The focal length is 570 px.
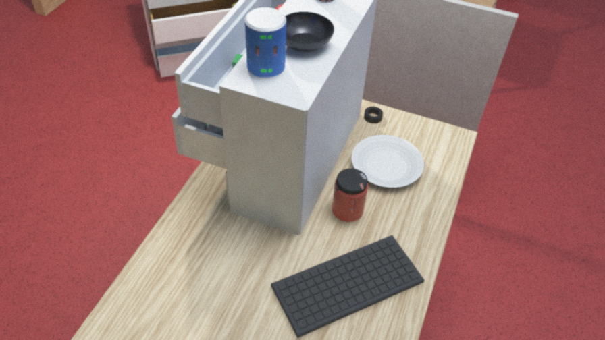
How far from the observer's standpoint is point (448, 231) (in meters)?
1.325

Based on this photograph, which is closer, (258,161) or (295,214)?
(258,161)

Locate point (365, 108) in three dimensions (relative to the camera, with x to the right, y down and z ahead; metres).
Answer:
(0.174, -0.168, 1.575)

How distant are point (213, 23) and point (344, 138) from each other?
1.379 m

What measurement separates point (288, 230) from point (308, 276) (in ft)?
0.445

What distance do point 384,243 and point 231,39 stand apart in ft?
1.850

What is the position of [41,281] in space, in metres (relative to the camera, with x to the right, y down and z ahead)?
(-0.935, 0.400, 2.051)

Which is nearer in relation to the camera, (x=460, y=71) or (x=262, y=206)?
(x=262, y=206)

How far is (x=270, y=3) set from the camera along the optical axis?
141.0cm

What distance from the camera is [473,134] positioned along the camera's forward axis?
5.080 ft

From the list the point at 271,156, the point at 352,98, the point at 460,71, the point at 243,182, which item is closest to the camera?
the point at 271,156

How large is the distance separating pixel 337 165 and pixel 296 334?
476 mm

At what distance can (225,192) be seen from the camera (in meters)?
1.379

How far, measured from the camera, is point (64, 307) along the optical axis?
6.517 ft

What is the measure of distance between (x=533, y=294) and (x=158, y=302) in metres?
1.472

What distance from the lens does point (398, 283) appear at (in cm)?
120.6

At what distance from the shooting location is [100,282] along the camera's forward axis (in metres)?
2.058

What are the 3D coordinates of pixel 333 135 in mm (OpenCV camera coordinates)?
(72, -80, 1321)

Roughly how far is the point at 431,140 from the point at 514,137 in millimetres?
1293

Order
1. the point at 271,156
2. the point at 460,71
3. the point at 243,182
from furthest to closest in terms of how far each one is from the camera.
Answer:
1. the point at 460,71
2. the point at 243,182
3. the point at 271,156

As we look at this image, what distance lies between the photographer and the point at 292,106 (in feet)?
3.373

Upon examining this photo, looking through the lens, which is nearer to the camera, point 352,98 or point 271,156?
point 271,156

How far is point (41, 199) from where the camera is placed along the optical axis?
2304mm
